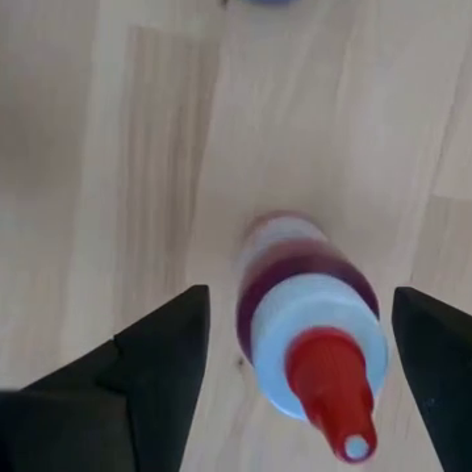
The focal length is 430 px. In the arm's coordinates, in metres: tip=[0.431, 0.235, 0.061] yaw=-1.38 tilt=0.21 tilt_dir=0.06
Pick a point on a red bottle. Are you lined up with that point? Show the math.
Red bottle: pixel (310, 326)
Spot straight below the gripper: (307, 306)
Gap right in the picture ≈ -0.003 m
Gap up in the picture ≈ 0.006 m (measured in the arm's xy plane; from this camera angle, the point appears below the landing spot)
Picture right, in the arm's axes = (cos(yaw), sin(yaw)) = (cos(-1.38), sin(-1.38)) = (0.190, -0.982)
Picture up, in the arm's axes = (-sin(yaw), cos(yaw)) = (0.982, 0.190)
Move = gap right × picture right + gap up × picture up = -0.003 × (0.190, -0.982) + 0.006 × (0.982, 0.190) = (0.005, 0.004) m
Goal = tip + move = (0.431, 0.235) + (0.005, 0.004) = (0.436, 0.239) m
Length of the move = √(0.005² + 0.004²) = 0.006 m
Lined up (within 0.02 m)? 0.006 < 0.02, so yes
